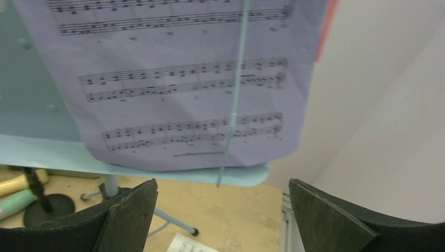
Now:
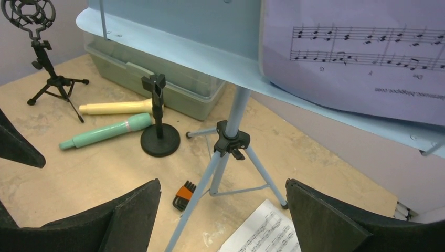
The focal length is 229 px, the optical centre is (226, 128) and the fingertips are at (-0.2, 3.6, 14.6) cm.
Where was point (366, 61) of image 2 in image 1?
[158, 142]
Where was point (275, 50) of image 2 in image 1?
[97, 148]
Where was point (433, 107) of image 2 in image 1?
[211, 158]
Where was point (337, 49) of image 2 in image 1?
[137, 139]
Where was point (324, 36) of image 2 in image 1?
[124, 134]
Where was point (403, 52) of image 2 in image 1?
[176, 134]
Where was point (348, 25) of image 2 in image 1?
[136, 126]
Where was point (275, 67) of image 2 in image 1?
[104, 157]
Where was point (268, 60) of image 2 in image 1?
[96, 153]
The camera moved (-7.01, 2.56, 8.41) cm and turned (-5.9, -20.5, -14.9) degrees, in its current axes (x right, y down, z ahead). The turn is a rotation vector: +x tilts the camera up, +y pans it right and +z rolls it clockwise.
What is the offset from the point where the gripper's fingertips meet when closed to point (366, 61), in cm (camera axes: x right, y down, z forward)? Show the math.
In image 1: (158, 142)
Lens distortion: small
Without the rotation = (158, 142) rotated by (5.9, 20.5, 14.9) degrees = (243, 111)
Parallax in x = 243 - 366 = -123 px
Pixels from centre = 243 - 226 = 17 px
Depth = (focal length * move right - pixels from centre * move ahead) / parallax = (229 * (-7.01) - 17 * 8.41) / (-123) = (-1605.29 - 142.97) / (-123) = -1748.26 / (-123) = 14.2 cm
Right of the camera = (x - centre x) * depth / focal length = (366 - 226) * 14.2 / 229 = 8.7 cm
Down from the camera = (y - centre y) * depth / focal length = (61 - 128) * 14.2 / 229 = -4.2 cm
Offset = (right, down, depth) - fingertips = (8.7, -4.2, 14.2) - (-0.2, 3.6, 14.6) = (8.9, -7.8, -0.4) cm
Between the fingers? no
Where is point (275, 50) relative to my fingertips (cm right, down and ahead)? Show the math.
In image 1: (97, 148)
Lens distortion: small
Without the rotation = (97, 148) rotated by (5.9, 20.5, 14.9) degrees = (191, 103)
Parallax in x = 191 - 275 = -84 px
Pixels from centre = 191 - 226 = -35 px
Depth = (focal length * move right - pixels from centre * move ahead) / parallax = (229 * (-7.01) - (-35) * 8.41) / (-84) = (-1605.29 - (-294.35)) / (-84) = -1310.94 / (-84) = 15.6 cm
Right of the camera = (x - centre x) * depth / focal length = (275 - 226) * 15.6 / 229 = 3.3 cm
Down from the camera = (y - centre y) * depth / focal length = (50 - 128) * 15.6 / 229 = -5.3 cm
Offset = (right, down, depth) - fingertips = (3.3, -5.3, 15.6) - (-0.2, 3.6, 14.6) = (3.5, -8.9, 1.0) cm
Between the fingers? no
